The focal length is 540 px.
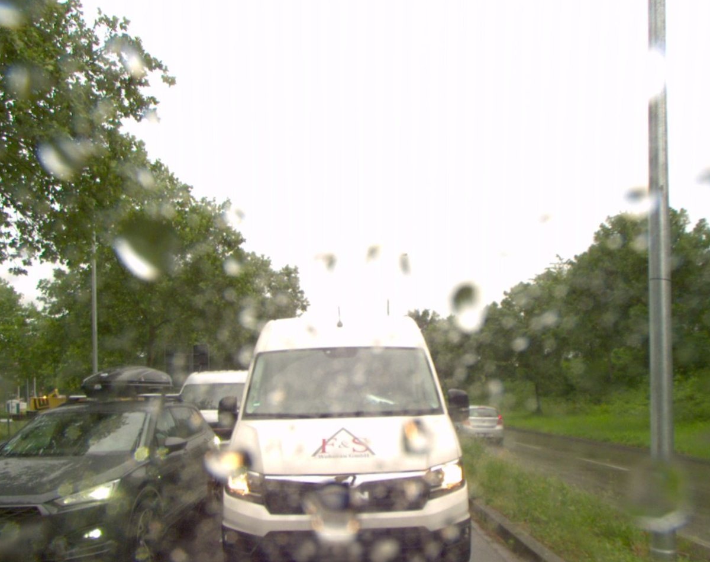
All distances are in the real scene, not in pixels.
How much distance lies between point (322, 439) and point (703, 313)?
26.7 meters

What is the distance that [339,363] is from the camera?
203 inches

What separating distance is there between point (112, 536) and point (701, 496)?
10179 millimetres

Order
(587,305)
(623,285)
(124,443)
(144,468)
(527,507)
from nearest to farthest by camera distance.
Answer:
1. (144,468)
2. (527,507)
3. (124,443)
4. (623,285)
5. (587,305)

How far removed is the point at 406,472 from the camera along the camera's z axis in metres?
3.73

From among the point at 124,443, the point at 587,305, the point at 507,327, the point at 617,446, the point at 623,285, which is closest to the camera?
the point at 124,443

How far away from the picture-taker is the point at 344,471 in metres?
3.72

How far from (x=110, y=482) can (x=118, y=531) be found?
53 cm

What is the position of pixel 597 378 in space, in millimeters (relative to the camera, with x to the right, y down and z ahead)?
(20901, 8531, 46118)

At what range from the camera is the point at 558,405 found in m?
43.5

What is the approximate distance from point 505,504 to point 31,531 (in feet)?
18.2

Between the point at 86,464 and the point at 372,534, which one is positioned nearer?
the point at 372,534

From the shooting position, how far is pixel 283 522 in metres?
3.48

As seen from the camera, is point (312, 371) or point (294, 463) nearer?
point (294, 463)

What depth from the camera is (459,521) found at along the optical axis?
3716 mm

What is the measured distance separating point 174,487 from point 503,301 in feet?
126

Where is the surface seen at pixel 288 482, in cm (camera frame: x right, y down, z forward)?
(-49, 143, 363)

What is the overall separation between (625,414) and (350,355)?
30.8m

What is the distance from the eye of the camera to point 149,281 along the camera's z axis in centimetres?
2453

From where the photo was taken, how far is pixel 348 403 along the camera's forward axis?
602 cm

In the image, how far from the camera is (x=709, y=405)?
25.3 metres

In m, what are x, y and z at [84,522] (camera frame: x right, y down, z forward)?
(-2.16, 1.89, 3.94)

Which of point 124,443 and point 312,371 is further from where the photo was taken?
point 124,443
